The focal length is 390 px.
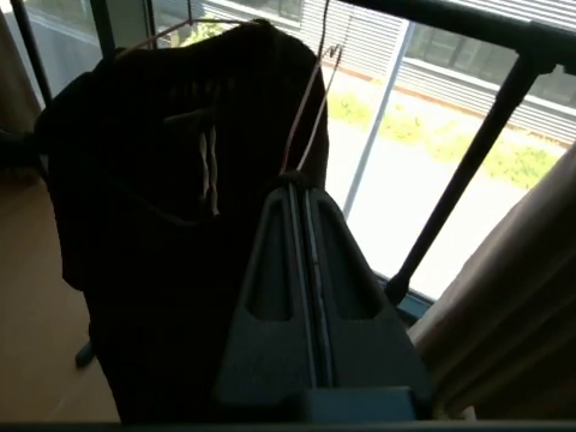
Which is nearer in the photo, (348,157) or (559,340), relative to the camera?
(559,340)

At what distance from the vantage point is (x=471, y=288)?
0.960 meters

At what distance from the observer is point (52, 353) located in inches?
48.96

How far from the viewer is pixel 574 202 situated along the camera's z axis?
2.381ft

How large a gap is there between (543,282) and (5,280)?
1653 mm

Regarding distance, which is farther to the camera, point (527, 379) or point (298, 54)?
point (527, 379)

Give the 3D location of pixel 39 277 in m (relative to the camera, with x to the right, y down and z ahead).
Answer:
(-0.927, 0.230, 1.396)

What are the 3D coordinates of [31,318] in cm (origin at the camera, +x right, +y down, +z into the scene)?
(-88.7, 35.5, 129.6)

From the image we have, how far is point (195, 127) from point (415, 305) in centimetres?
125.4

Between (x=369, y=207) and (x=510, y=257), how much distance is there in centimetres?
61.9

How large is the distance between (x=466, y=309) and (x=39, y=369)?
129.1 centimetres

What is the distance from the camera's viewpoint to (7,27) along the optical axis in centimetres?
128.1

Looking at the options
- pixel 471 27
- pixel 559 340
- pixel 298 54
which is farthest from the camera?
pixel 559 340

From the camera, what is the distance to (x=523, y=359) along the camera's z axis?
1031 millimetres

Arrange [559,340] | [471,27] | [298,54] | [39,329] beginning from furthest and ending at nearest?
[39,329] → [559,340] → [298,54] → [471,27]

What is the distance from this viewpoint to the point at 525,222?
2.602ft

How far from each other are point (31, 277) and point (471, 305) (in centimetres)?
146.1

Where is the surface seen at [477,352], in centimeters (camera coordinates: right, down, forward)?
(52.4, 37.8, 110.4)

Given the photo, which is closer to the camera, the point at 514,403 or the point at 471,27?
the point at 471,27

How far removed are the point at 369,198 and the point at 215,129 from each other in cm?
92.0

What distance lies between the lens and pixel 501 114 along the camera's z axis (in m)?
0.369

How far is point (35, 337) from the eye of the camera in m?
1.258

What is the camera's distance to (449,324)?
1081 millimetres
